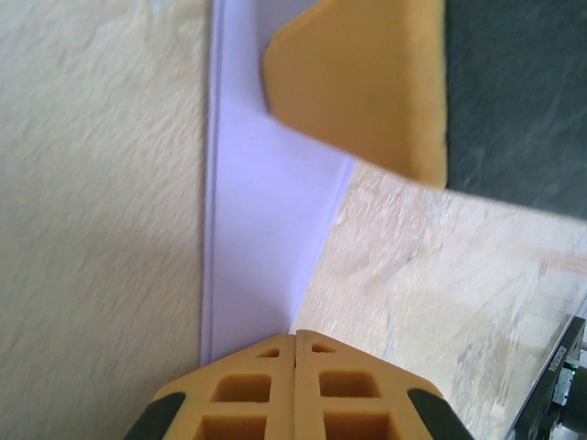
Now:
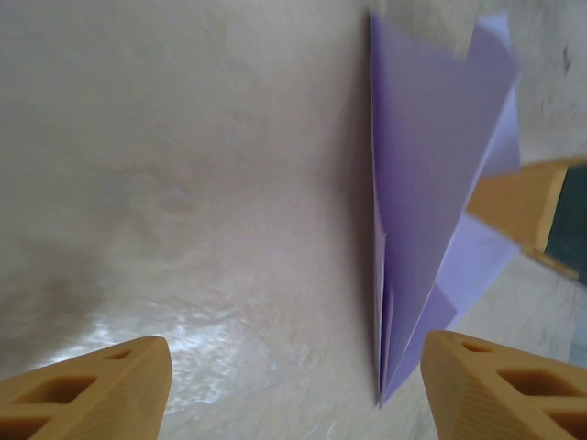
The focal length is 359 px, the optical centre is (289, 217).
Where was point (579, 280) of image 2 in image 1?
moved
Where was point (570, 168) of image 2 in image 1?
moved
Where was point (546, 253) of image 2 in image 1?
moved
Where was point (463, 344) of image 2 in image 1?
on the gripper
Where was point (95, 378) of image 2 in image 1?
on the gripper
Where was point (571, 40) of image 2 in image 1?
out of view
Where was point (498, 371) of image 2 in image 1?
on the gripper
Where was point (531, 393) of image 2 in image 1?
on the gripper
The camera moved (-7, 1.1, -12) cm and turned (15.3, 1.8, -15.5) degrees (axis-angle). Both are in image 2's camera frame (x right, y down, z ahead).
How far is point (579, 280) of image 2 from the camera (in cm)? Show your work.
Match in image 1: it moved, so can't triangulate
Estimated depth ≈ 15.1 cm
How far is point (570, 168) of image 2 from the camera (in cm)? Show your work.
Match in image 1: it moved, so can't triangulate
Estimated depth ≈ 14.5 cm
